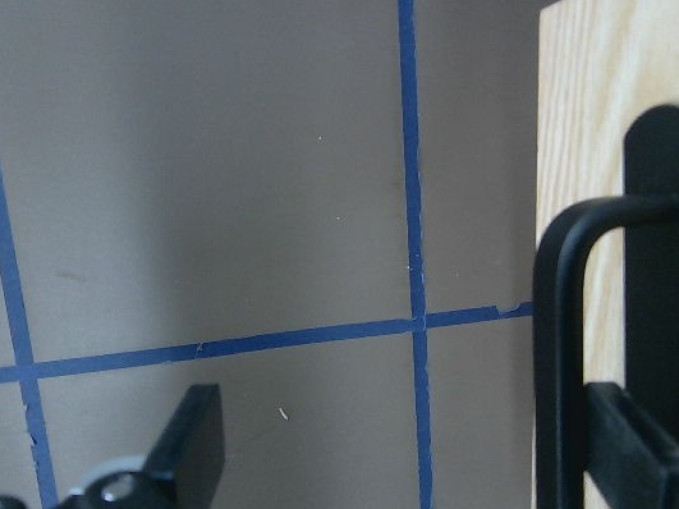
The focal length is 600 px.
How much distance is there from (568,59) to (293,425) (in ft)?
0.89

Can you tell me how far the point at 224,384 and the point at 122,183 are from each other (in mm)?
134

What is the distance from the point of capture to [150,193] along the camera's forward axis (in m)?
0.34

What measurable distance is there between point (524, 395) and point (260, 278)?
19.6cm

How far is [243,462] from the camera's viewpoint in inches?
15.03

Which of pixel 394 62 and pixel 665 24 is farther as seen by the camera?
pixel 394 62

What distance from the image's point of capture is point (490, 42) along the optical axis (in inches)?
13.97

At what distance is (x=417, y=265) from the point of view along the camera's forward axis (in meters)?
0.37

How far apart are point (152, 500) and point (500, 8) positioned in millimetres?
339

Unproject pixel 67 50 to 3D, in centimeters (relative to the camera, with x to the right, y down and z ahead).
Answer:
(-14.6, -10.9, 32.4)

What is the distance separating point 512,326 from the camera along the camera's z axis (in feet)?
1.28

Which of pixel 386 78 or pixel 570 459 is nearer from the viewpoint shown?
pixel 570 459

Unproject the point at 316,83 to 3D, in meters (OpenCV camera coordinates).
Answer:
(-0.013, -0.098, 0.346)

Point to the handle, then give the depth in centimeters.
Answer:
(558,374), 13.2 centimeters

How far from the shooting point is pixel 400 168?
361mm

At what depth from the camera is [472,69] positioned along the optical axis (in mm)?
356

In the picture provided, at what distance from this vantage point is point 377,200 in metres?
0.36

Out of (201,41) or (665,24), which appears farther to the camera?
(201,41)
